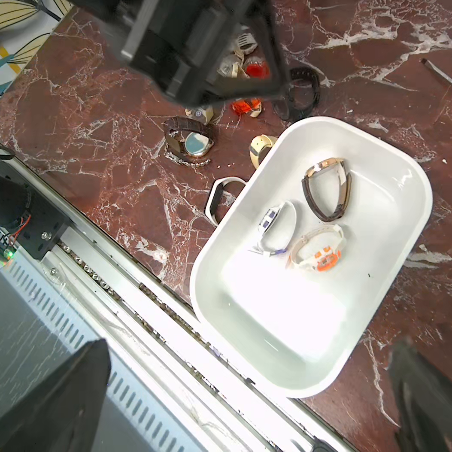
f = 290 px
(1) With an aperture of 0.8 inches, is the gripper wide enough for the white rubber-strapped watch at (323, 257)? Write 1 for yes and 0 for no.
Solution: 0
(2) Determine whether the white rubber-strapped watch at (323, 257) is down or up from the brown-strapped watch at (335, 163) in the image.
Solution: down
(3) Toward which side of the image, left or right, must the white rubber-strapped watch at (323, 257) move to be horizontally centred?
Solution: left
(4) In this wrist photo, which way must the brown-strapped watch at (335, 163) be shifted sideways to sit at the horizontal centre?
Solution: left
